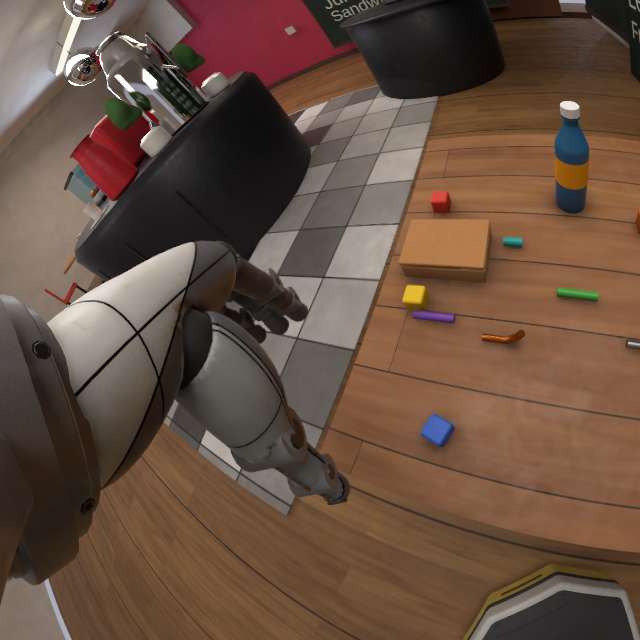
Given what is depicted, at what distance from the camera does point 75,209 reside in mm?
5031

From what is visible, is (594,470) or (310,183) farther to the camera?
(310,183)

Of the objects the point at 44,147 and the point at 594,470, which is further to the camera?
the point at 44,147

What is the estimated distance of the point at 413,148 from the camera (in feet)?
6.28

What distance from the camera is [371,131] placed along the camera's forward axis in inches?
91.14

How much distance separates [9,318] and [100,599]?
329.8cm

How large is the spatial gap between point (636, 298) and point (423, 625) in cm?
119.4

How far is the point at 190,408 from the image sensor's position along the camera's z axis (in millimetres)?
85

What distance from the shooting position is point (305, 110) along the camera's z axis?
135.71 inches

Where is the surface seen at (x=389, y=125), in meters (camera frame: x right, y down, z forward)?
(0.580, -1.622, 2.230)

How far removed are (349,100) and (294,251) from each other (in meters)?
2.29

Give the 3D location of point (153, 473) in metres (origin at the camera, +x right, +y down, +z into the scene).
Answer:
(-1.132, 1.044, 1.751)

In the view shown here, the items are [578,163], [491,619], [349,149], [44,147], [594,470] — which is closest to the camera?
[594,470]

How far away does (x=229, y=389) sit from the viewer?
84 millimetres

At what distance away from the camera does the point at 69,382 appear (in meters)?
0.04

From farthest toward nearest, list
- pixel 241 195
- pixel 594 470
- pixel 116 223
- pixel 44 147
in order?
pixel 44 147
pixel 241 195
pixel 116 223
pixel 594 470

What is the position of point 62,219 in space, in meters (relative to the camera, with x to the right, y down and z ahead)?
(-5.456, -2.130, 4.838)

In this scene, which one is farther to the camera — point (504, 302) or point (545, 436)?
point (504, 302)

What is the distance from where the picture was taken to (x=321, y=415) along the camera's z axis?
1.34 metres

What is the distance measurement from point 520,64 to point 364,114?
1.71 m

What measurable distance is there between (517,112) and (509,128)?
25.1cm

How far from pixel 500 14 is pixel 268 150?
4.38m

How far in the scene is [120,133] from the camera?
1784 millimetres
